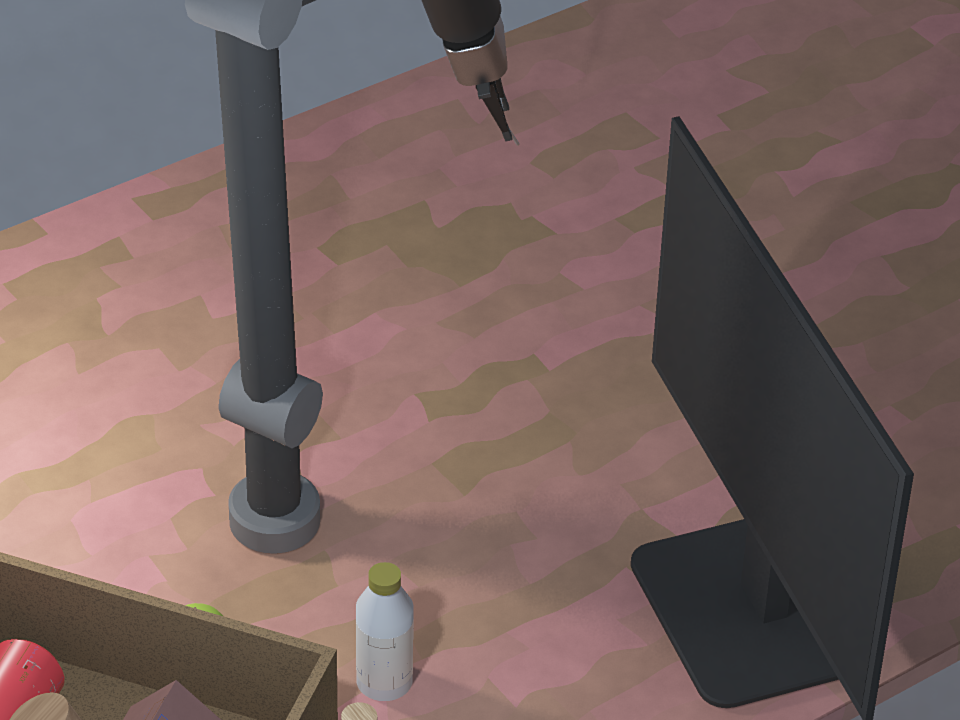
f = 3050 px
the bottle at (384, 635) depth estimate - 2.80 m
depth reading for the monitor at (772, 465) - 2.78 m
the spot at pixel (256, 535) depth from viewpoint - 2.98 m
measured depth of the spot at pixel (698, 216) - 2.83 m
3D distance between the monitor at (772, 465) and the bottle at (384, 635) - 0.39 m
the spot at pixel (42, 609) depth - 2.84 m
